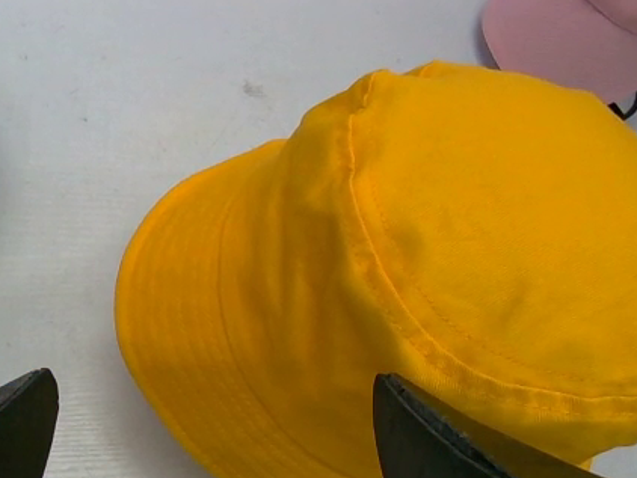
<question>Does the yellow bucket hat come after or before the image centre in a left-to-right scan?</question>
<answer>after</answer>
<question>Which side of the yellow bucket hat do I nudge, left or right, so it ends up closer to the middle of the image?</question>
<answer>right</answer>
